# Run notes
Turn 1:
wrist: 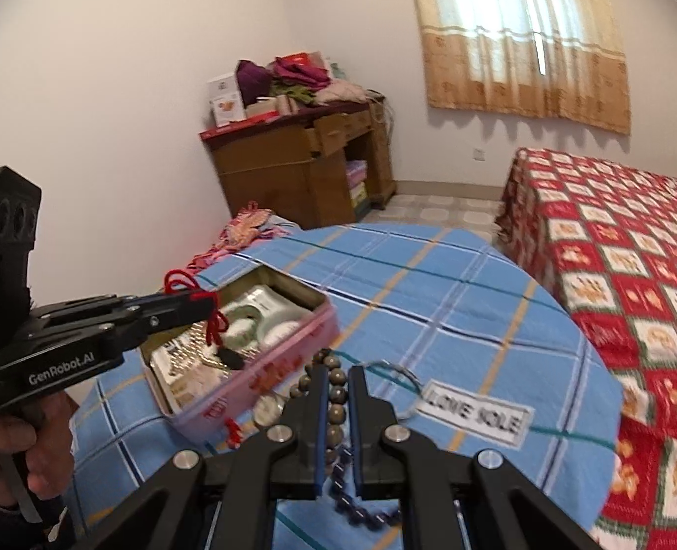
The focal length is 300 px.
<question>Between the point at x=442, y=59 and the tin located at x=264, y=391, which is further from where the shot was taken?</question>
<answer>The point at x=442, y=59</answer>
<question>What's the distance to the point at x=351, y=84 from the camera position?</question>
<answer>147.6 centimeters</answer>
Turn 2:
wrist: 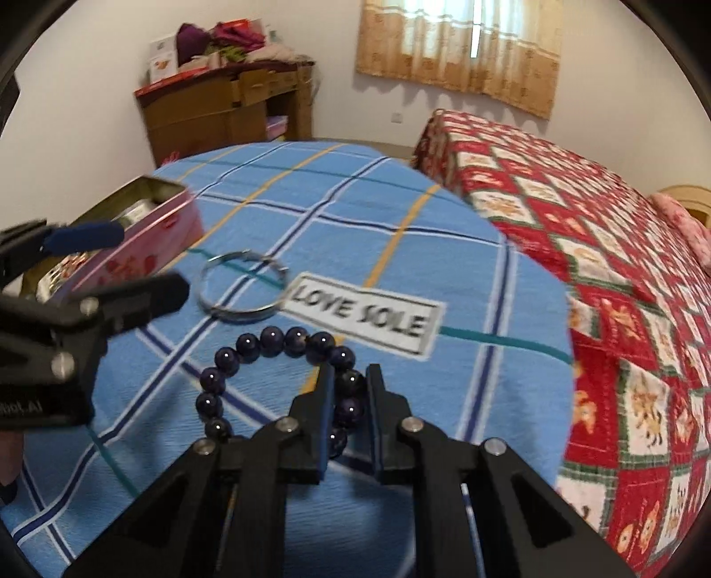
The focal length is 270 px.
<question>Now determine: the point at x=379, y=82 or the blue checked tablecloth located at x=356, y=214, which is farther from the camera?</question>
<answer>The point at x=379, y=82</answer>
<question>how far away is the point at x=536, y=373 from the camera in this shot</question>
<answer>10.5 centimeters</answer>
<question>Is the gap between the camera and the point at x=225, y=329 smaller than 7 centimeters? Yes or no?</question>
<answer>No</answer>
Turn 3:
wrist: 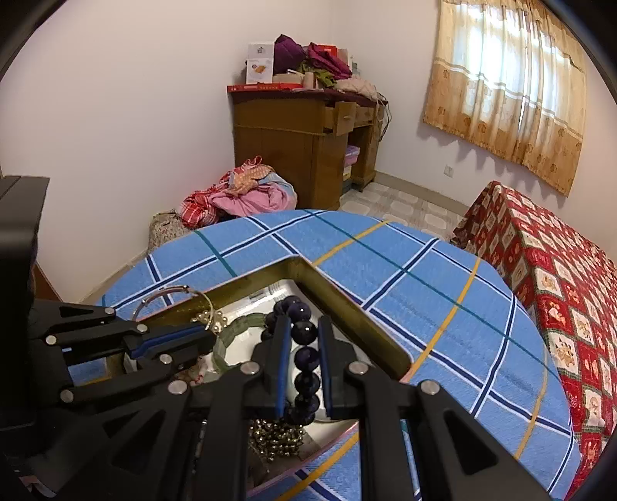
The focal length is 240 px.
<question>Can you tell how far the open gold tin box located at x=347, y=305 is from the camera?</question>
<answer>18.9 centimeters</answer>
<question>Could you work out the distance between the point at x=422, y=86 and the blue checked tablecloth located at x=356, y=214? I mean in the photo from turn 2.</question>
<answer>203.8 centimeters</answer>
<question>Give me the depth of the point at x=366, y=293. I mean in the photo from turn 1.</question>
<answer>36.7 centimeters</answer>
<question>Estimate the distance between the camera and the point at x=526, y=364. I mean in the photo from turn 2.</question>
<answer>10.9 centimeters</answer>
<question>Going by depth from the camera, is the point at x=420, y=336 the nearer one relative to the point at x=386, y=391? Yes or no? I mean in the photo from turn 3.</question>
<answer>No</answer>
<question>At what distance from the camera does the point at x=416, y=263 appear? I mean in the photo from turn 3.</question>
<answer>28.1 centimeters</answer>
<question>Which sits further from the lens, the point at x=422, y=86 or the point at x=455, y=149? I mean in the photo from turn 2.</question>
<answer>The point at x=422, y=86</answer>
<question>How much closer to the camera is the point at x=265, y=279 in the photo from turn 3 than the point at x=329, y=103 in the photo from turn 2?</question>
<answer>149.6 centimeters</answer>
